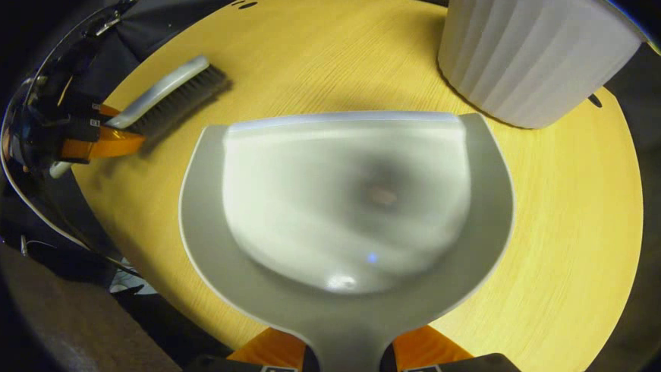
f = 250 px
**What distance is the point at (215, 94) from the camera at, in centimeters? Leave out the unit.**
28.9

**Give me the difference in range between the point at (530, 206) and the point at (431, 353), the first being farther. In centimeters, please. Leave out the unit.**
10.6

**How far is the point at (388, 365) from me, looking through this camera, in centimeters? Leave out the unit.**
6.9

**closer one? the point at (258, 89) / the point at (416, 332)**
point at (416, 332)

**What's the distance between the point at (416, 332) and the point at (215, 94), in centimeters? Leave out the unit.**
36.0

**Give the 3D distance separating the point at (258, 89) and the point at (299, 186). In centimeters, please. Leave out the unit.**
19.2

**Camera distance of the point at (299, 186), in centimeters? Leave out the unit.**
16.9

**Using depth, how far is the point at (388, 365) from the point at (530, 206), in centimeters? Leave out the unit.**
21.5

